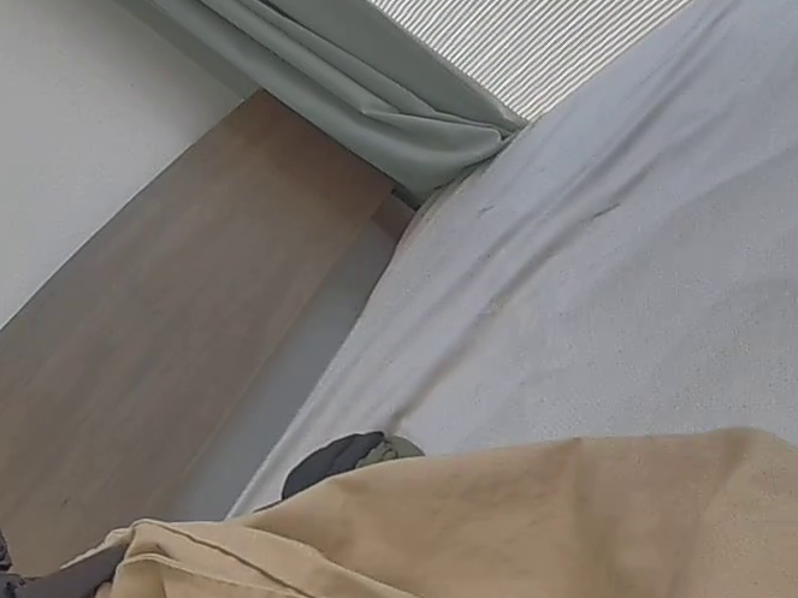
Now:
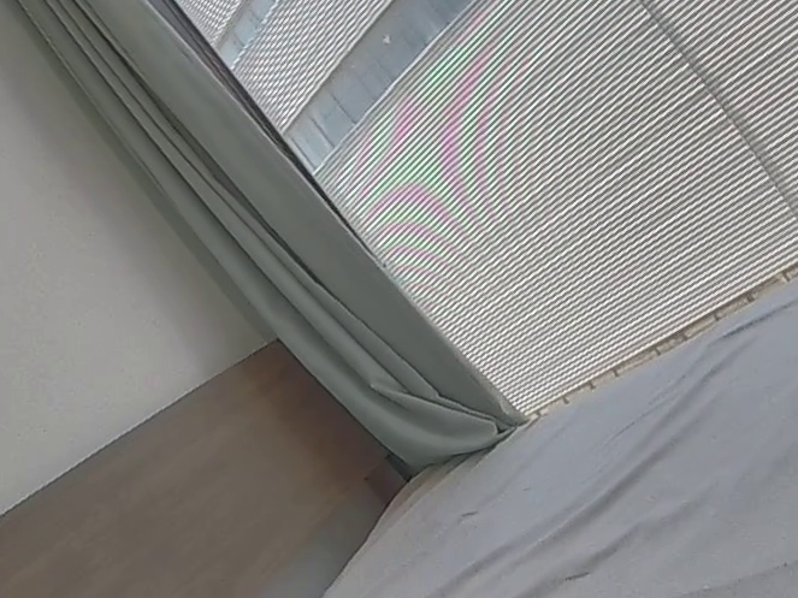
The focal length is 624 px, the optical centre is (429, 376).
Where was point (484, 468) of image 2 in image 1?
[494, 171]
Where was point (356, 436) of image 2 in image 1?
[358, 170]
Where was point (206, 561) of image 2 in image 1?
[229, 317]
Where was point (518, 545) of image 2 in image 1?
[540, 211]
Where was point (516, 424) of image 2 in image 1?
[519, 127]
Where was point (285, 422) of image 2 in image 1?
[283, 171]
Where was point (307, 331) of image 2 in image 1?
[287, 72]
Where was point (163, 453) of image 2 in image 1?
[164, 220]
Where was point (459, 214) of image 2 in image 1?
out of view
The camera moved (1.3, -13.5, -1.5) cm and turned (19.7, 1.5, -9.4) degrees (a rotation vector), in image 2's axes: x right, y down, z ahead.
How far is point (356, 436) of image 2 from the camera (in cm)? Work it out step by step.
Match in image 1: (358, 170)
Lens distortion: small
With the camera's turn undone = (358, 170) rotated by (-19.7, -1.5, 9.4) degrees = (361, 381)
Disparity in y = 381 - 436 = -55 px
Pixels from centre = 381 - 376 = 5 px
Depth = (focal length * move down - pixels from centre * move ahead) / disparity = (624 * (-13.5) - 5 * (-1.5)) / (-55) = (-8424 - (-7.5)) / (-55) = -8416.5 / (-55) = 153.0 cm
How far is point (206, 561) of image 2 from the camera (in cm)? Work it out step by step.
Match in image 1: (229, 317)
Lens distortion: too large to triangulate
Depth by eye ≈ 110.9 cm
